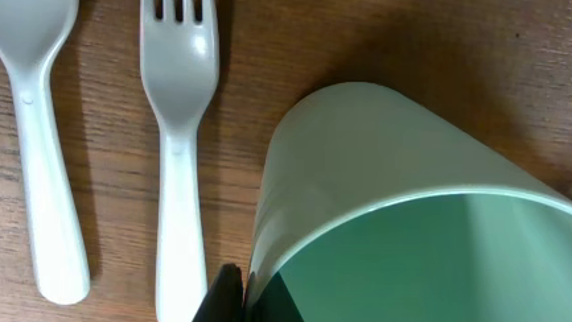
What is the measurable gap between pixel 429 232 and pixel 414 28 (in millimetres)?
69

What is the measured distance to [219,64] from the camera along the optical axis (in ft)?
0.459

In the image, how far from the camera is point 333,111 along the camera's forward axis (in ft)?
0.416

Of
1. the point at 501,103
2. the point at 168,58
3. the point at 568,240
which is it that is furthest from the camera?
the point at 501,103

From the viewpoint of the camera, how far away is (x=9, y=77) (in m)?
0.131

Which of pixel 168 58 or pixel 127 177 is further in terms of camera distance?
pixel 127 177

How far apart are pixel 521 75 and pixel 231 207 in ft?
0.372

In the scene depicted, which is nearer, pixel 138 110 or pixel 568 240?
pixel 568 240

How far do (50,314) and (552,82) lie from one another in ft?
0.735

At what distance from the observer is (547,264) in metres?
0.116

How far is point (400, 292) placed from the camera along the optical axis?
0.465 ft

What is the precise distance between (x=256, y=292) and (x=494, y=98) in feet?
0.385

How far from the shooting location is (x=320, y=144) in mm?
109

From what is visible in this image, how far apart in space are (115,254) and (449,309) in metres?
0.127

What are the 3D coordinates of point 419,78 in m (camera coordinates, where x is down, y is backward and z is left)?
(-0.028, -0.148, -0.045)

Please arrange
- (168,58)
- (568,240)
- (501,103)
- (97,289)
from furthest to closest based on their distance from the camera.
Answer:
(97,289), (501,103), (168,58), (568,240)

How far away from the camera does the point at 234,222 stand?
0.566ft

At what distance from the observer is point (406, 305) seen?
0.454ft

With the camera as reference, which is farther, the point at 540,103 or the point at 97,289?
the point at 97,289

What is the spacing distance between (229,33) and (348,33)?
3.9 centimetres

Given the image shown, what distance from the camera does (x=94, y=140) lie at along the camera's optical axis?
15.1 centimetres

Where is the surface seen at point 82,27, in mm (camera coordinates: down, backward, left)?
(-44, -132, 66)

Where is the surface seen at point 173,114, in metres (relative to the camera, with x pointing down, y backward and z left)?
(-0.016, -0.141, 0.038)
